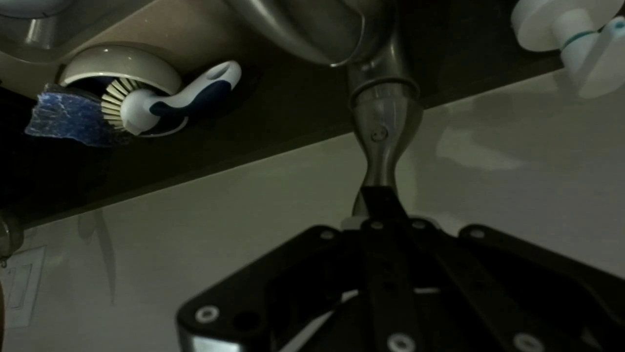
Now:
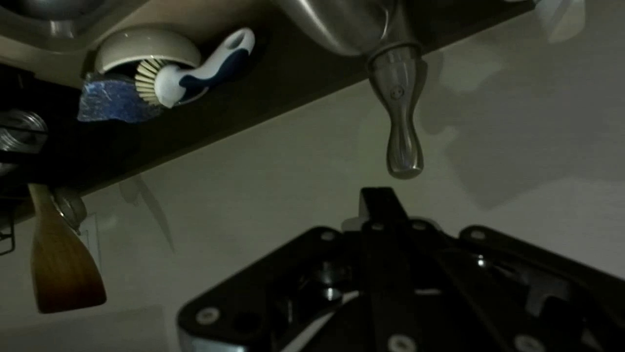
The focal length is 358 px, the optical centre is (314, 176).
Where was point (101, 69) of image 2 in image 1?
[63, 81]
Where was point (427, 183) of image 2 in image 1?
hidden
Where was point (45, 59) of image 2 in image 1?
[13, 67]
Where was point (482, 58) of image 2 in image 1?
[491, 118]
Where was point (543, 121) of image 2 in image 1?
[565, 198]
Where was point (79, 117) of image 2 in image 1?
[26, 130]
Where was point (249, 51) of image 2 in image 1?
[232, 84]
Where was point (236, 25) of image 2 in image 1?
[224, 58]
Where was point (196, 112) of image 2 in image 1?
[170, 146]
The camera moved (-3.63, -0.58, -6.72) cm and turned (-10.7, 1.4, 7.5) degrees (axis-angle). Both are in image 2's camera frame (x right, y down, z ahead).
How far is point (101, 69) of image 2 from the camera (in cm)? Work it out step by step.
In image 1: (63, 81)
Lens distortion: small
Corrected for the turn = (63, 81) rotated by (10.7, -1.4, -7.5) degrees = (18, 41)
Shift in x = 18 − 101 = -83 px
Pixels from centre = 18 − 314 = -296 px
Depth = (focal length × move right − pixels from centre × move ahead) / shift = (358 × (-3.63) − (-296) × (-6.72)) / (-83) = (-1299.54 − 1989.12) / (-83) = -3288.66 / (-83) = 39.6 cm
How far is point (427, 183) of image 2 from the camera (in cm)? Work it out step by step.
In image 1: hidden, so can't triangulate
Depth ≈ 38.6 cm
